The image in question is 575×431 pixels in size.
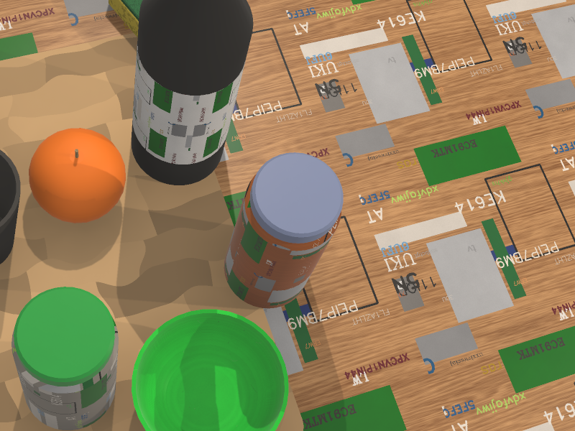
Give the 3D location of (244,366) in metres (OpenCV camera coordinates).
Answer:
(-0.033, 0.115, 0.791)

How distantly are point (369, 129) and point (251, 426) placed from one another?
28.2cm

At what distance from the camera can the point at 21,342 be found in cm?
63.6

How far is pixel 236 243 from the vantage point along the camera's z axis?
2.479ft

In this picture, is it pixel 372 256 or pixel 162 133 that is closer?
pixel 162 133

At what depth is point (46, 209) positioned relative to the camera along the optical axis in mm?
788

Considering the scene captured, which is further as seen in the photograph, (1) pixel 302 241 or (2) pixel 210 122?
(2) pixel 210 122

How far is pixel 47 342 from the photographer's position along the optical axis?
0.639m

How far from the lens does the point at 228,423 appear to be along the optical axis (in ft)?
2.551

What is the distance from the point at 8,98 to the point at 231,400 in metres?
0.307

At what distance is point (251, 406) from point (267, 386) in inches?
0.78

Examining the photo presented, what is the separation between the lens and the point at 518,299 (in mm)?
862

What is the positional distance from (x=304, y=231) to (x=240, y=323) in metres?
0.123

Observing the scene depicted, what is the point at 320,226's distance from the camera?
68.8 centimetres

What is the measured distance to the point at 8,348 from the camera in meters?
0.776

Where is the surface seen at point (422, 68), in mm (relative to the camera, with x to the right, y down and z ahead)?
(120, -131, 934)

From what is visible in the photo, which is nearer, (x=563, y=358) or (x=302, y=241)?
(x=302, y=241)

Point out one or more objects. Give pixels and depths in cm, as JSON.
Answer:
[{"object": "bowl", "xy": [210, 376], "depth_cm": 78.9}]
